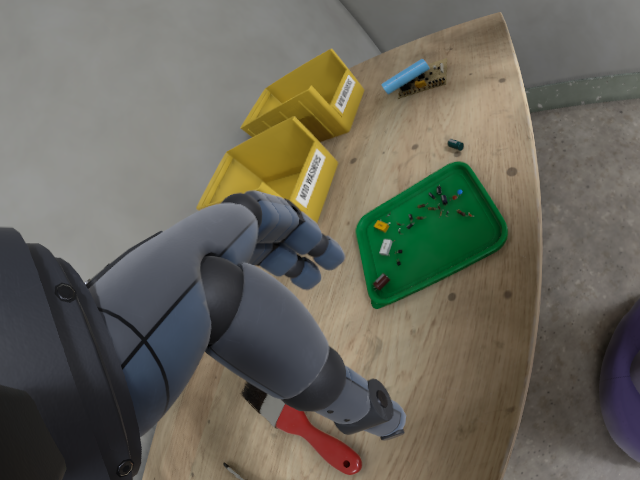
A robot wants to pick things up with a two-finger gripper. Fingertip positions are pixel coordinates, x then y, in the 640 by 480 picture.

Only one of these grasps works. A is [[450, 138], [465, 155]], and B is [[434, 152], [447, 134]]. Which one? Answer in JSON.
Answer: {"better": "A", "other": "misses"}

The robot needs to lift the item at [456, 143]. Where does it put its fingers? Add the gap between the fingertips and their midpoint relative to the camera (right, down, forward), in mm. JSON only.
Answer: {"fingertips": [[450, 155], [462, 138]], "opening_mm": 33, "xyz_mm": [187, -127, 384]}

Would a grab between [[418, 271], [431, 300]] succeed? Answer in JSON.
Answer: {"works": true}

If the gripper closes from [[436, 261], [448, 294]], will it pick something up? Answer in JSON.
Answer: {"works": true}

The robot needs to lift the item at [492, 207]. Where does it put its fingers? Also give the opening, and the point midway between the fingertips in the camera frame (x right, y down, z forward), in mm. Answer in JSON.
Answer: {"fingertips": [[474, 202], [496, 190]], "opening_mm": 31, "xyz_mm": [192, -50, 322]}

